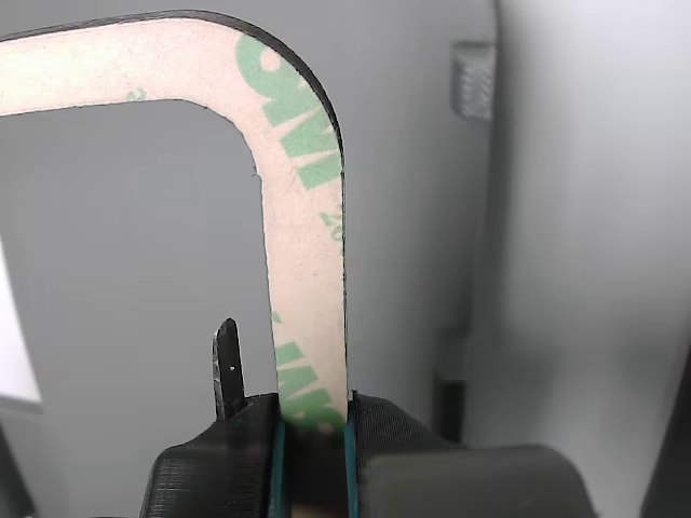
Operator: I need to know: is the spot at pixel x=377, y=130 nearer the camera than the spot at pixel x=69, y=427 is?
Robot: Yes
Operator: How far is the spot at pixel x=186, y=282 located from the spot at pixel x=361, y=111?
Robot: That's roughly 7.2 cm.
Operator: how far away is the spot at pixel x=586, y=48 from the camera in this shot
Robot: I'd estimate 19.4 cm.
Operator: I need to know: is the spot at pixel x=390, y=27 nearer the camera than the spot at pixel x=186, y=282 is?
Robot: Yes
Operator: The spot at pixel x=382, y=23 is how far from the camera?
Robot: Around 16.8 cm.
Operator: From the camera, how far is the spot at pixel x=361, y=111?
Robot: It's about 18.0 cm away.
